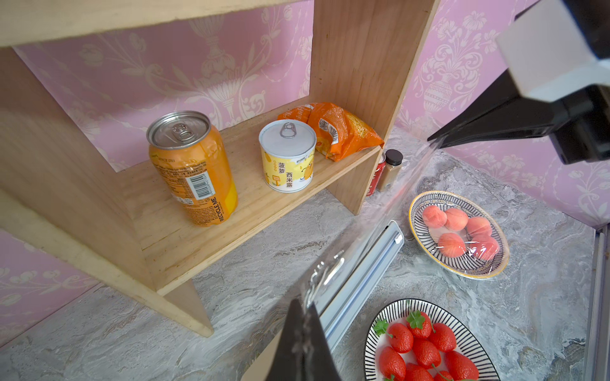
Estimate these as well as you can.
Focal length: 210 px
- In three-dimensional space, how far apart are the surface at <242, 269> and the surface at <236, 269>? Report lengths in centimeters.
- 1.3 cm
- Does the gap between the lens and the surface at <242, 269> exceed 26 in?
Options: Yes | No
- No
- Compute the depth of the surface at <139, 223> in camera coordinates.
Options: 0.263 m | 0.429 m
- 0.263 m
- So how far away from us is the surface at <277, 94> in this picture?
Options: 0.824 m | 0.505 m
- 0.505 m
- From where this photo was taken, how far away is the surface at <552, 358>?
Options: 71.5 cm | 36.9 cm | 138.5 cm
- 36.9 cm
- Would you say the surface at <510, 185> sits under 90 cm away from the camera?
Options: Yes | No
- Yes
